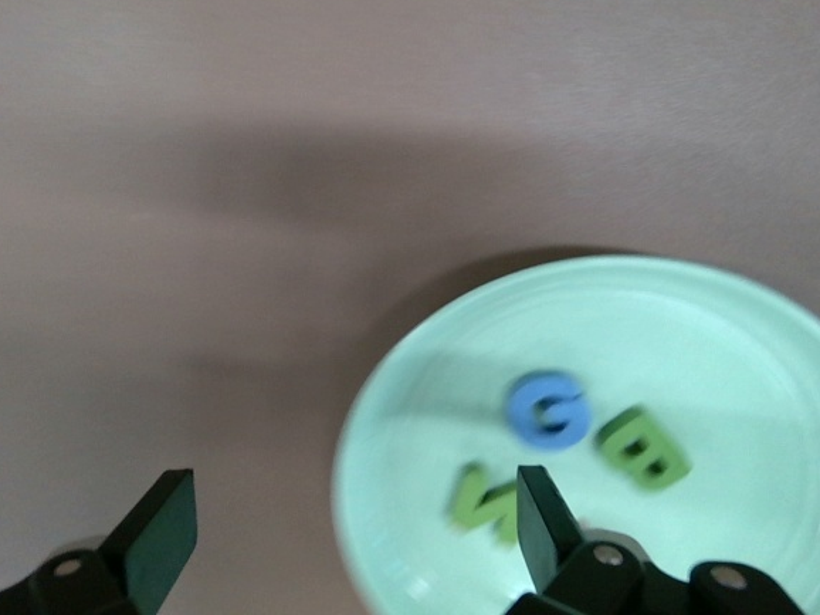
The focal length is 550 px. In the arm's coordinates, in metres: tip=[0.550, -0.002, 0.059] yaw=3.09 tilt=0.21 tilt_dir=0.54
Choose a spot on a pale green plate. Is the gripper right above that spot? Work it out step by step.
Pale green plate: at (729, 345)
Where the gripper would land: (385, 402)
Offset right in the picture ≈ 0.126 m
Offset up in the picture ≈ 0.024 m
Picture right, in the arm's axes = (cos(yaw), sin(yaw)) = (cos(3.09), sin(3.09)) = (-0.999, 0.052)
Picture up, in the arm's axes = (-sin(yaw), cos(yaw)) = (-0.052, -0.999)
Move = offset right × picture right + offset up × picture up = 0.126 × (-0.999, 0.052) + 0.024 × (-0.052, -0.999) = (-0.127, -0.017) m
New position = tip + move = (0.550, -0.002) + (-0.127, -0.017) = (0.423, -0.019) m
Distance to move = √((-0.127)² + (-0.017)²) = 0.128 m
Lined up (within 0.02 m)? 0.128 ≥ 0.02, so no
